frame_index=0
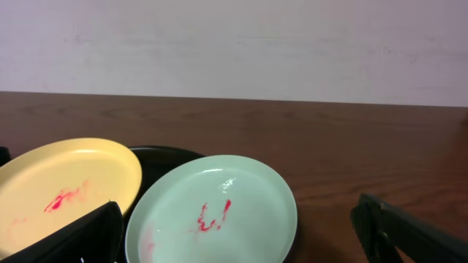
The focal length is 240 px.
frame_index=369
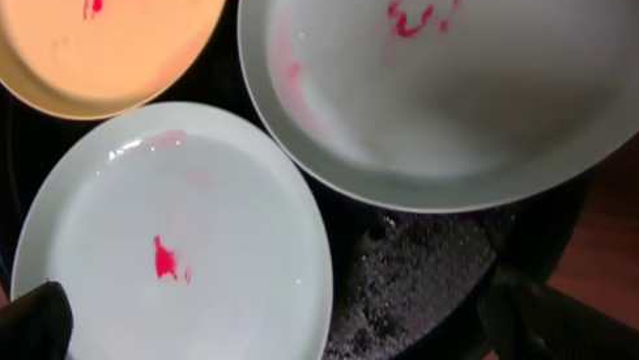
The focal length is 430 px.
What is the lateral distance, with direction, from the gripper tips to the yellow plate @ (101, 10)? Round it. Something like 10 centimeters left.
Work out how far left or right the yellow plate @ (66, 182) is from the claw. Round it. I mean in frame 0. Probably 22 centimeters left.
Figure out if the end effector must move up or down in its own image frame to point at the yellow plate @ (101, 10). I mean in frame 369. Up, in the image.
